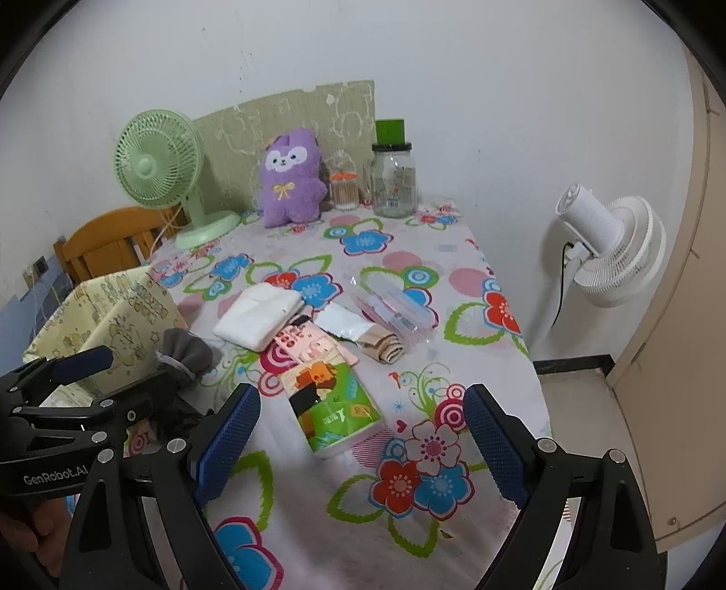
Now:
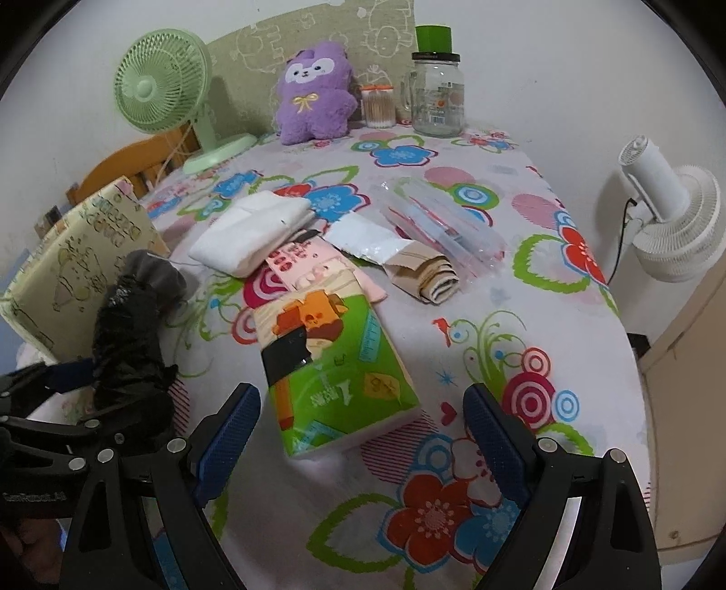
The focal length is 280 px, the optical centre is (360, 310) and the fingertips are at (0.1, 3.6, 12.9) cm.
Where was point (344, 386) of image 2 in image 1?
[340, 412]
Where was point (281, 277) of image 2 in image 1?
[287, 350]
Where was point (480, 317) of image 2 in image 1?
[419, 368]
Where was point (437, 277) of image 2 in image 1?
[389, 347]
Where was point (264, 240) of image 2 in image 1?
[273, 325]
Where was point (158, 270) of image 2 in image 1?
[194, 346]
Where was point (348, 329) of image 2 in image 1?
[339, 382]
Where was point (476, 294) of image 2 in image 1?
[417, 354]
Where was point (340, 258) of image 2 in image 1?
[327, 337]
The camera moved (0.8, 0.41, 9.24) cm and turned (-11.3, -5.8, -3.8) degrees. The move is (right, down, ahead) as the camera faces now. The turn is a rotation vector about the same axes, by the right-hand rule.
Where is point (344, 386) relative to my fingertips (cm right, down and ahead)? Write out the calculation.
Same point in image 1: (340, 412)
Lens distortion: too large to triangulate
Depth by eye ≈ 9.8 cm
Right of the camera = (x - centre x) × depth / focal length = (344 - 360) × 9.8 / 280 = -0.6 cm
Down from the camera = (y - centre y) × depth / focal length = (386 - 310) × 9.8 / 280 = 2.7 cm
Offset = (right, down, depth) - fingertips = (-0.6, 2.7, 9.8) - (0.1, 3.6, 12.9) = (-0.7, -0.9, -3.1) cm
If I closed now, would that point be between the fingertips? maybe
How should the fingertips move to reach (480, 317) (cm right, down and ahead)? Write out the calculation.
Same point in image 1: (419, 368)
Lens distortion: too large to triangulate
Depth by eye ≈ 14.2 cm
Right of the camera ≈ 6.5 cm
Down from the camera ≈ 0.4 cm
Offset = (right, down, depth) - fingertips = (6.5, 0.4, 14.2) - (0.1, 3.6, 12.9) = (6.4, -3.2, 1.3) cm
If I closed now, would that point be between the fingertips? no
